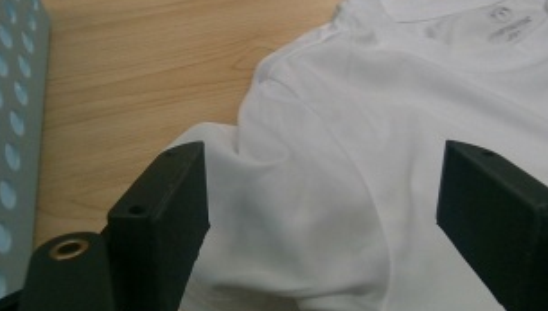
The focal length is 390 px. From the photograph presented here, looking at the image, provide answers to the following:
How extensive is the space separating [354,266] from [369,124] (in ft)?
0.22

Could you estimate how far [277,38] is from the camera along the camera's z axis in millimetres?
204

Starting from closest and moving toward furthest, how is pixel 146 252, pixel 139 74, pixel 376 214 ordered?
1. pixel 146 252
2. pixel 376 214
3. pixel 139 74

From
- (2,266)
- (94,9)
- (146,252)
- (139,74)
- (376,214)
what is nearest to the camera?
(146,252)

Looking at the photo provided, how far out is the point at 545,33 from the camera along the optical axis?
211 millimetres

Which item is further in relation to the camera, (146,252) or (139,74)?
(139,74)

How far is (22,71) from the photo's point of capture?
0.16 metres

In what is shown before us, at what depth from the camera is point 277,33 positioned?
20.6 centimetres

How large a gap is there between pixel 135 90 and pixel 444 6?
0.580 ft

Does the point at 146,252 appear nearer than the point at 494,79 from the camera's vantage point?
Yes

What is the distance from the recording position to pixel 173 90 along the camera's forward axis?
18.3 centimetres

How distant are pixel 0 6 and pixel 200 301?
0.437ft

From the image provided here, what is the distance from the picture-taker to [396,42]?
20.3 centimetres

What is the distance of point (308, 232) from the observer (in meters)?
0.13

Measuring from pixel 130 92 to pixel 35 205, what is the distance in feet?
0.21

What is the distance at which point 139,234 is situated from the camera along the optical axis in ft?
0.21

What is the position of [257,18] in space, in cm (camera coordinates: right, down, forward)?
(-0.9, -7.5, 21.2)

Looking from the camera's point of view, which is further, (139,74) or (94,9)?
(94,9)

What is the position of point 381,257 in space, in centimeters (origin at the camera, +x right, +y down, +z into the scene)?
(3.8, 3.6, 13.7)

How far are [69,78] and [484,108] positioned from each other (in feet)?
0.65

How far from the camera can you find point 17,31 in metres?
0.16

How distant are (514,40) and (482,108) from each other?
0.192 ft

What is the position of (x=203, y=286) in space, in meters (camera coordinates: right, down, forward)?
(-0.023, 0.043, 0.131)
